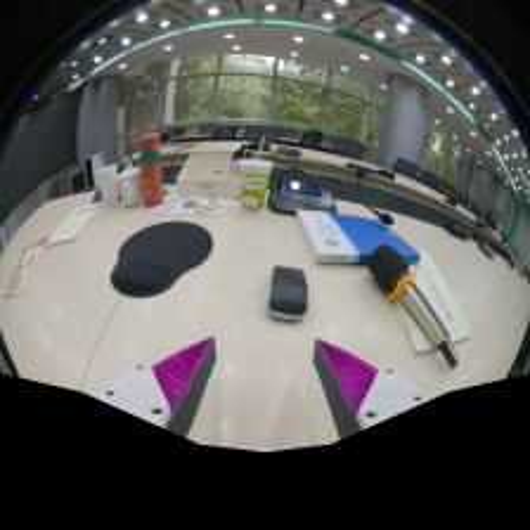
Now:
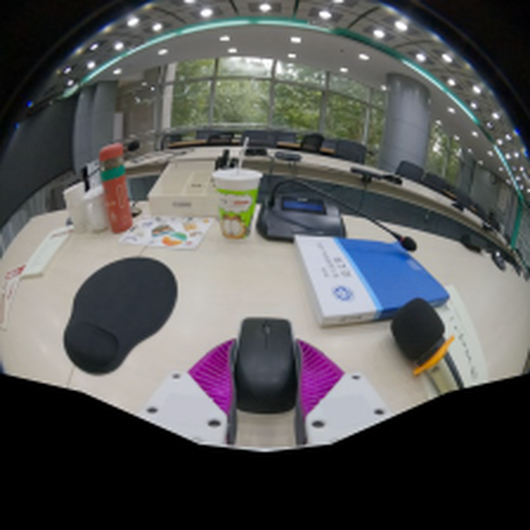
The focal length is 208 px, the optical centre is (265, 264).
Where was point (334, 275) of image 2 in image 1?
[326, 233]
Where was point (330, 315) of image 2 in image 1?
[322, 253]
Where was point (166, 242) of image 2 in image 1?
[197, 212]
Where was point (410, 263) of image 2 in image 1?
[387, 233]
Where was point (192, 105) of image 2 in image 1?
[193, 100]
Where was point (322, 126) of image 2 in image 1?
[322, 122]
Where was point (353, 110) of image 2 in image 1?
[353, 107]
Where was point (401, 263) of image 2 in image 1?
[379, 232]
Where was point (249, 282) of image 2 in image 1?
[265, 237]
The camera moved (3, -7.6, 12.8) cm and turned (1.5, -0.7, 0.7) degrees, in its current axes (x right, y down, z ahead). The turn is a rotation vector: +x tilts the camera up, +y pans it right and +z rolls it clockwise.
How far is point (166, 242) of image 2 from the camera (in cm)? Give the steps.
Same point in image 1: (197, 212)
Lens distortion: too large to triangulate
Estimated depth ~ 40.0 cm
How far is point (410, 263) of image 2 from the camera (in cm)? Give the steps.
Same point in image 1: (387, 233)
Lens distortion: too large to triangulate
Estimated depth ~ 36.4 cm
